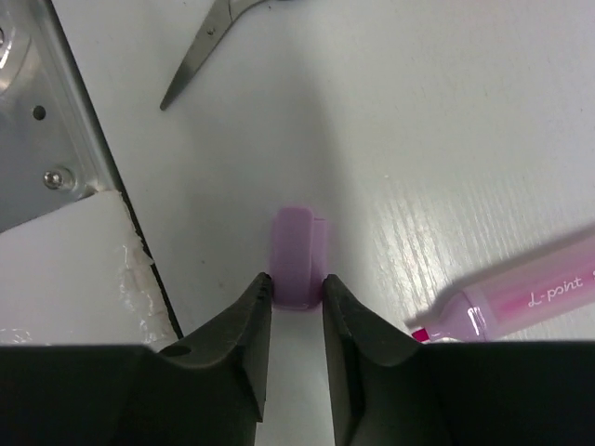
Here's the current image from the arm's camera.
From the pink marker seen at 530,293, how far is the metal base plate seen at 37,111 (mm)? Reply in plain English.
Measured point to point, the pink marker seen at 530,293 and the metal base plate seen at 37,111 are 217 mm apart.
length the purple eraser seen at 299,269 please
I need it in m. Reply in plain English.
A ruler laid along the purple eraser seen at 299,269 would read about 0.040 m.
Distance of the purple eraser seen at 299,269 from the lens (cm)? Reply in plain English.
The camera sees the purple eraser seen at 299,269 at a depth of 14.2 cm.
